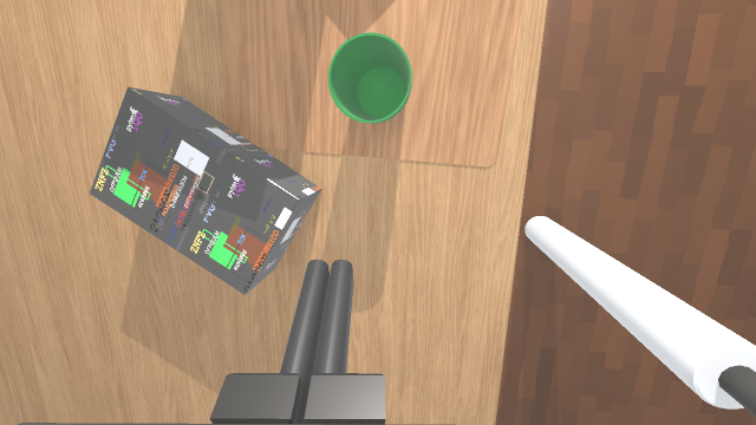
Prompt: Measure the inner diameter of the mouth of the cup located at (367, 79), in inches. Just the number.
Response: 3.0

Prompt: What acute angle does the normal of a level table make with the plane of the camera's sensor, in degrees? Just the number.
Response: 75

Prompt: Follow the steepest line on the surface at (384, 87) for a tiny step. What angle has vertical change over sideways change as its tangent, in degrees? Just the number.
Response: 0

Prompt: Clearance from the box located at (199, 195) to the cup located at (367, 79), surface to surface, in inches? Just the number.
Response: 4.1

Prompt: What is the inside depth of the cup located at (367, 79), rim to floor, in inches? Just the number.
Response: 3.4

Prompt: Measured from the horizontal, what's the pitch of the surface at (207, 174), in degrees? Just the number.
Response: 0

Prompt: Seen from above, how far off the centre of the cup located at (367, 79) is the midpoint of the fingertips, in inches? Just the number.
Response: 4.2

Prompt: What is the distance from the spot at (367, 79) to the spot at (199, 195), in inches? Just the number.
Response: 9.5

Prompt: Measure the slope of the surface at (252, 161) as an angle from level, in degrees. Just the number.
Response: 89

